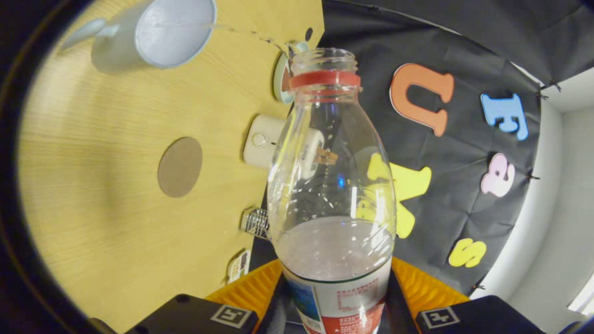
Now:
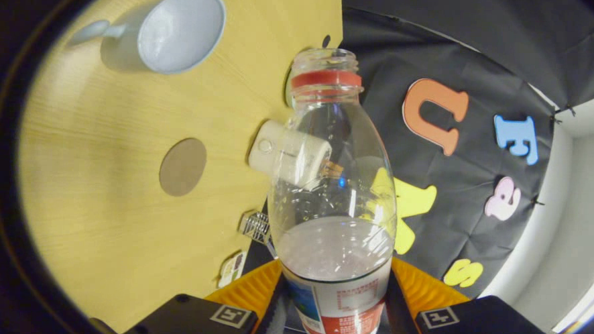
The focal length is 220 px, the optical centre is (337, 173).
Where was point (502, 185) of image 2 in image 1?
[495, 162]
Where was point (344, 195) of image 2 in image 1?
moved
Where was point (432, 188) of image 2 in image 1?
[426, 170]
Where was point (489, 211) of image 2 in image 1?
[486, 188]
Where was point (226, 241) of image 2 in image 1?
[228, 240]
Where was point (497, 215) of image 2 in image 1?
[493, 192]
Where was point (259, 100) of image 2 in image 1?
[248, 95]
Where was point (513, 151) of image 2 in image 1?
[503, 127]
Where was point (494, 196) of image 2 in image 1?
[489, 173]
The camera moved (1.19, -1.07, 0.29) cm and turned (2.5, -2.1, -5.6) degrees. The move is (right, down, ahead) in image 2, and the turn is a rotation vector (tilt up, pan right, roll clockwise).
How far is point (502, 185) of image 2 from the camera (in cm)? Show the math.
In image 1: (495, 162)
Lens distortion: too large to triangulate
Depth ≈ 90.4 cm
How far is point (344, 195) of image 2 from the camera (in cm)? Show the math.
In image 1: it moved, so can't triangulate
Depth ≈ 8.9 cm
